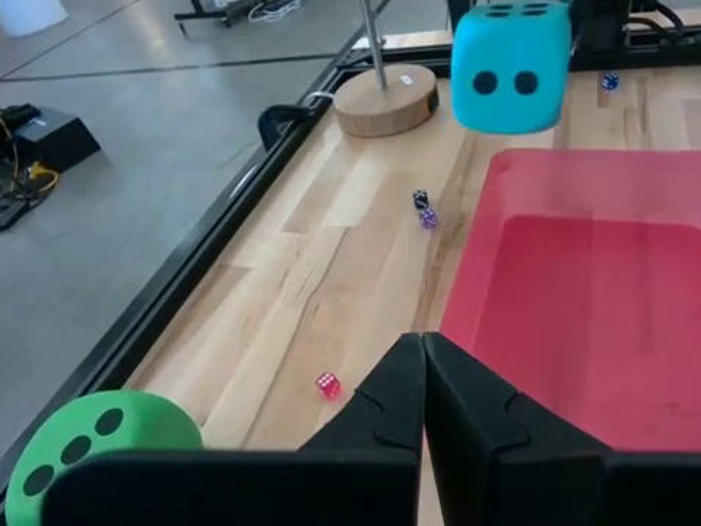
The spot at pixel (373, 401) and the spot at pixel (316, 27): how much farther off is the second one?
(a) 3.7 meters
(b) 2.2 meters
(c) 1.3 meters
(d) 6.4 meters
a
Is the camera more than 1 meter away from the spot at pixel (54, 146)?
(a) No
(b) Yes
b
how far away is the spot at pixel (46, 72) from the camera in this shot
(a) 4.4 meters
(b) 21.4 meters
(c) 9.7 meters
a
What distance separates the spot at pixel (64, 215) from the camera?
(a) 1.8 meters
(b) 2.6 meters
b
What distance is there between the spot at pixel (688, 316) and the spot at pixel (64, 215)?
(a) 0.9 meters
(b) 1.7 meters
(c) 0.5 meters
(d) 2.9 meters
d
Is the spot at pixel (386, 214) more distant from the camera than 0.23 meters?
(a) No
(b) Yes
b
